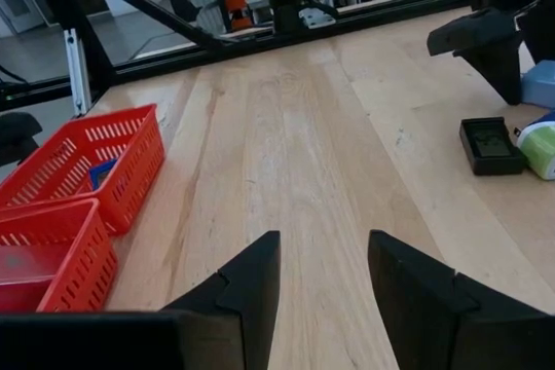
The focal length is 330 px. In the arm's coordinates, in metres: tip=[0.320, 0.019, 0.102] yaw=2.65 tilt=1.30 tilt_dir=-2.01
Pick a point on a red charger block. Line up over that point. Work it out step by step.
Red charger block: pixel (24, 265)
Going straight down, the gripper lands: below the image
Offset right in the image ≈ -0.195 m
Offset up in the image ≈ 0.063 m
Image right, in the arm's axes = (cos(yaw), sin(yaw)) = (cos(2.65), sin(2.65)) = (-0.882, 0.472)
Image up, in the arm's axes = (-sin(yaw), cos(yaw)) = (-0.472, -0.882)
Move = offset right · image right + offset up · image up = -0.195 · (-0.882, 0.472) + 0.063 · (-0.472, -0.882) = (0.142, -0.148) m
Goal = tip + move = (0.320, 0.019) + (0.142, -0.148) = (0.462, -0.129) m
Distance to move = √(0.142² + (-0.148)²) = 0.205 m
Lined up to begin with (within 0.02 m)? 0.205 ≥ 0.02, so no
